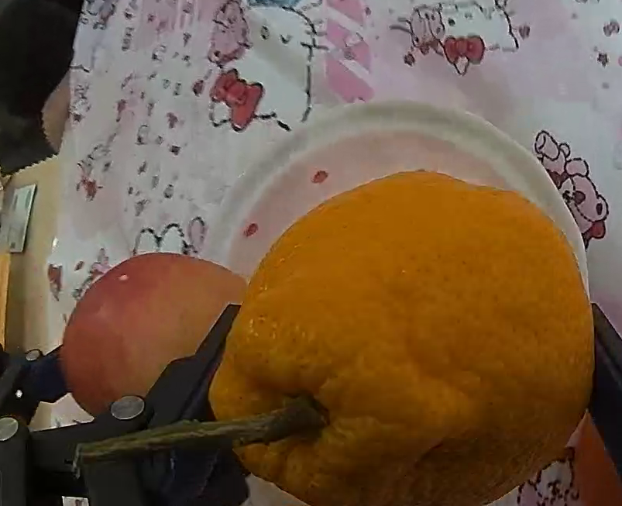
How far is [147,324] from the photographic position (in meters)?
0.125

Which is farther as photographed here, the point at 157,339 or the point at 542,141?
the point at 542,141

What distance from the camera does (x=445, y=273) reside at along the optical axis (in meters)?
0.075

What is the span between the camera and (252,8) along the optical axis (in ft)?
1.064

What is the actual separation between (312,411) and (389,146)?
0.184 meters

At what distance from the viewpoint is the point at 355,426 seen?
0.070m

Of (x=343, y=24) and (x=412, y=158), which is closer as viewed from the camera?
(x=412, y=158)

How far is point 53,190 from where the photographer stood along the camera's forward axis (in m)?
1.507

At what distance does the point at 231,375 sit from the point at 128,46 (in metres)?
0.424

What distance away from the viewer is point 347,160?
248 mm

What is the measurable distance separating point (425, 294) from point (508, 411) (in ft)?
0.087

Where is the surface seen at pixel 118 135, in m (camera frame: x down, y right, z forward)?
(-0.094, -0.170, 0.381)

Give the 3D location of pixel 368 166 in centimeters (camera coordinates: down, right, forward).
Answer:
(-4.5, 2.9, 24.4)

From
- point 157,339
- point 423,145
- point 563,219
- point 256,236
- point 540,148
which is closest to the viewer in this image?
point 157,339

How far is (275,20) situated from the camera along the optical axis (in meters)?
0.308

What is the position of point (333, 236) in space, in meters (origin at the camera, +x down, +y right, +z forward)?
(-0.003, 0.004, 0.084)

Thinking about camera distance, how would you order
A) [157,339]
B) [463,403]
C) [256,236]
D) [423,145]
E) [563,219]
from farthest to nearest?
[256,236] > [423,145] > [563,219] > [157,339] > [463,403]

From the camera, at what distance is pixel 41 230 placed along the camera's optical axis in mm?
1500

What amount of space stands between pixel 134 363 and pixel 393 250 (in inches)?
3.23

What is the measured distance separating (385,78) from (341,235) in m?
0.196

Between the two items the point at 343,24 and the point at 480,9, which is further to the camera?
the point at 343,24

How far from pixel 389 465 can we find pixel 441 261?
0.035 meters

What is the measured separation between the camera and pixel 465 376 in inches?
2.84
